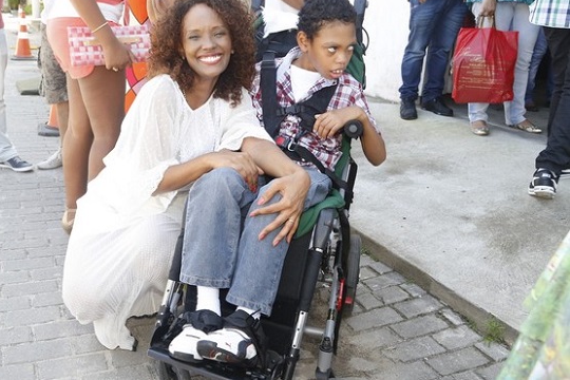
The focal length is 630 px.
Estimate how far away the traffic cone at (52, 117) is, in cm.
648.8
